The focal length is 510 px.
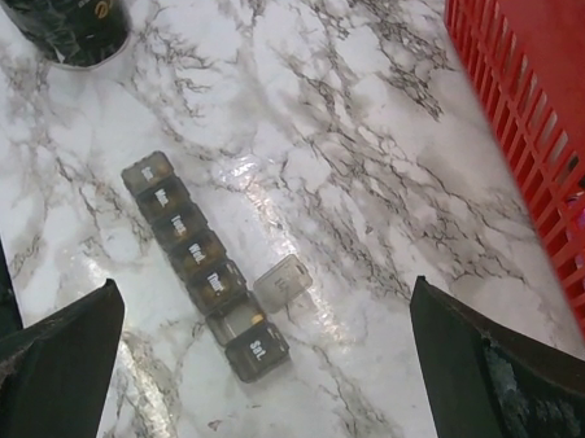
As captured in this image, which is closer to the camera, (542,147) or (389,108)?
(542,147)

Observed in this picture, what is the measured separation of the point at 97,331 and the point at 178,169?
318 millimetres

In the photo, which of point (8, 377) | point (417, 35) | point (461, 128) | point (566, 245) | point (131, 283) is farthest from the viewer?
point (417, 35)

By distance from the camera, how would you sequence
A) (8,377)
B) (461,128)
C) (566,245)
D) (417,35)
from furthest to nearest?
(417,35) → (461,128) → (566,245) → (8,377)

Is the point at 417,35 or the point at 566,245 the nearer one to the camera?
the point at 566,245

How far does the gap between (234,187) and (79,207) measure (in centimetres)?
13.2

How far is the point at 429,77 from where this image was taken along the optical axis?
1.496 ft

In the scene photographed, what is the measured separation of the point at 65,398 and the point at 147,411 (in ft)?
0.877

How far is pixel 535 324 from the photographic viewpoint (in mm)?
359

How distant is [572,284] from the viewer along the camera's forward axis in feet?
1.103

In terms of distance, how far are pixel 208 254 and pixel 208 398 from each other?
0.102 m

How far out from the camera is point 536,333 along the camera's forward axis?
0.356 meters

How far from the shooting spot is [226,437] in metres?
0.343

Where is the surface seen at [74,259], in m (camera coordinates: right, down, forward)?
(-0.176, 0.033, 0.408)

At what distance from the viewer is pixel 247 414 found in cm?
34.8

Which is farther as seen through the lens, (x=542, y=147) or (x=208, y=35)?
(x=208, y=35)

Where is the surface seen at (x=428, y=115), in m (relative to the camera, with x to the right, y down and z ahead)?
(0.116, -0.088, 0.439)

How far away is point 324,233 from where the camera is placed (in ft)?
1.314

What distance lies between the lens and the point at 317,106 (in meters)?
0.452

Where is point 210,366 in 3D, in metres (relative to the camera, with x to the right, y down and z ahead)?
(-0.059, 0.106, 0.364)

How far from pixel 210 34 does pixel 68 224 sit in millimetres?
227

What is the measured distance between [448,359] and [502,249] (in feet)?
0.966

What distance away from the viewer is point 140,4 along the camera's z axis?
0.523 metres
